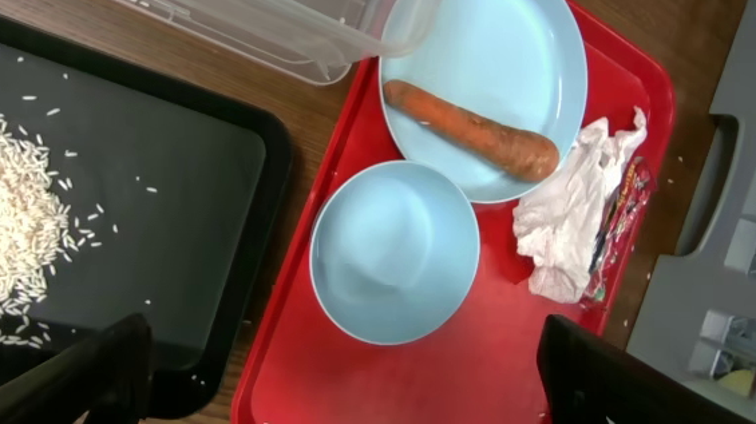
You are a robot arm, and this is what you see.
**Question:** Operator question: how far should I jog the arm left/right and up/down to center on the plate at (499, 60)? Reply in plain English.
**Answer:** Translate 0.118 m right and 0.009 m up.

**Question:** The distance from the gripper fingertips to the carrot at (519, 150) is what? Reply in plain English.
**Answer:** I estimate 0.259 m.

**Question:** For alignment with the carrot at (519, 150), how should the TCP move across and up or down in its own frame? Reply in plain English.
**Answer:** Go 0.123 m right and 0.044 m down.

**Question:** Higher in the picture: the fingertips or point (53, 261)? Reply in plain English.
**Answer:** In the picture, point (53, 261) appears higher than the fingertips.

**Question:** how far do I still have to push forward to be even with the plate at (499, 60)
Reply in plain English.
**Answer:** Around 0.280 m forward.

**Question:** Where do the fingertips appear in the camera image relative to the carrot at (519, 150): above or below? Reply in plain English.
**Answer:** The fingertips appear below the carrot at (519, 150) in the camera image.

